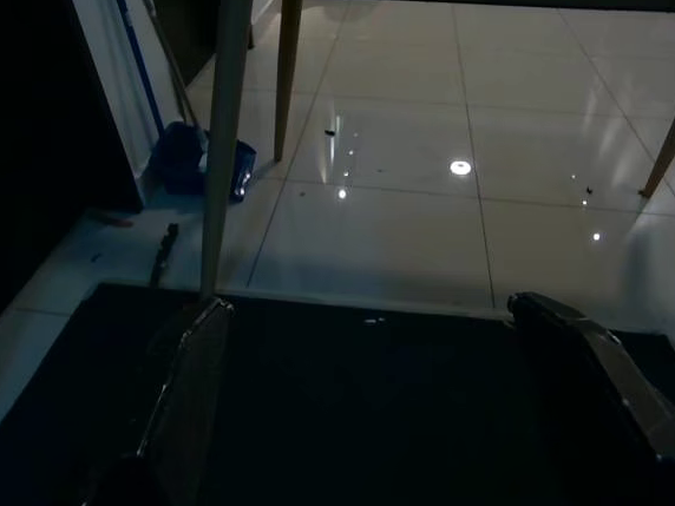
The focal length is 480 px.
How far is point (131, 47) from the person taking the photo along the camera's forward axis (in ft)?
4.014

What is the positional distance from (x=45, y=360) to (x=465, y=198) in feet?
3.694

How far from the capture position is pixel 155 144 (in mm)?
1384

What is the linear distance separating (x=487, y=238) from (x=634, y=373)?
4.163 ft

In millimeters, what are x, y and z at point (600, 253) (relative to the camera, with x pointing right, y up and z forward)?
(680, 0, 1256)

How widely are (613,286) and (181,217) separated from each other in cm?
112.1

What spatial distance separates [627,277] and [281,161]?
1019 millimetres

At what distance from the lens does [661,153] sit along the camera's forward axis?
50.23 inches

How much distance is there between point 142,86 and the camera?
1.293 m

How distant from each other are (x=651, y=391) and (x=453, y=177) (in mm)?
1465

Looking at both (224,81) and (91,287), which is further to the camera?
(91,287)

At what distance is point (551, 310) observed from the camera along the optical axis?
0.318ft

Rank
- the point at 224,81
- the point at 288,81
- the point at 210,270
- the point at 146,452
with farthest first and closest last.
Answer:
the point at 288,81, the point at 210,270, the point at 224,81, the point at 146,452

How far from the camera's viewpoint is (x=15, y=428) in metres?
0.915

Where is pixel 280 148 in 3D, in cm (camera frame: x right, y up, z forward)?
(-17.5, 32.3, 149.3)

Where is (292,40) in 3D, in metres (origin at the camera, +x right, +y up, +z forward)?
(-0.111, 0.519, 1.185)

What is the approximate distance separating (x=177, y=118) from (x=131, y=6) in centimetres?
35.0

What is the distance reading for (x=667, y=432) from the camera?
6.7 cm

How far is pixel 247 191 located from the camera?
4.693 ft

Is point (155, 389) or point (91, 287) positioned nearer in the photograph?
point (155, 389)

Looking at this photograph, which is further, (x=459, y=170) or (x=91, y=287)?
(x=459, y=170)

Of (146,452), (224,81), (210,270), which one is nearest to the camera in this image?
(146,452)

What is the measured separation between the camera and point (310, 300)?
1.136 m
